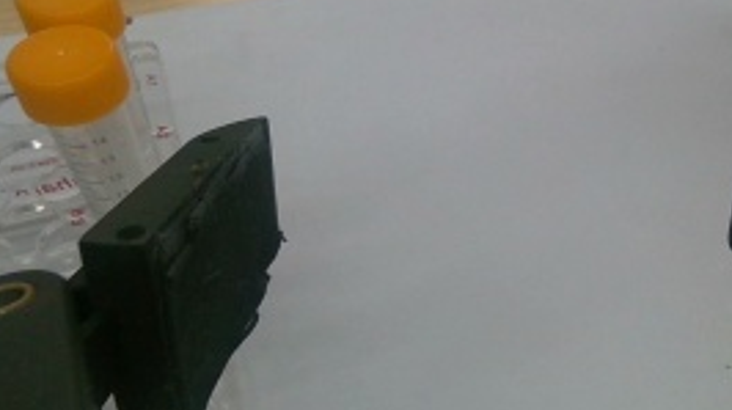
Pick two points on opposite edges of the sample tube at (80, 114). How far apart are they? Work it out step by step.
Real size ≈ 1.8 cm
Endpoints: (53, 133), (128, 83)
Size in the image = √((128 - 53)² + (133 - 83)²) = 90 px
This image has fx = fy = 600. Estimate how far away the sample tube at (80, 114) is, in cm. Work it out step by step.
Distance = focal length · real size / size in the image = 600 · 1.8 / 90 = 12.0 cm
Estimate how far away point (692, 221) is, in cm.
27.1
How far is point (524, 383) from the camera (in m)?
0.21
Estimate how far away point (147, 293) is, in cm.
6.4
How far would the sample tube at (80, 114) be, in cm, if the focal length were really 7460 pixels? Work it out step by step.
Distance = focal length · real size / size in the image = 7460 · 1.8 / 90 = 149.2 cm
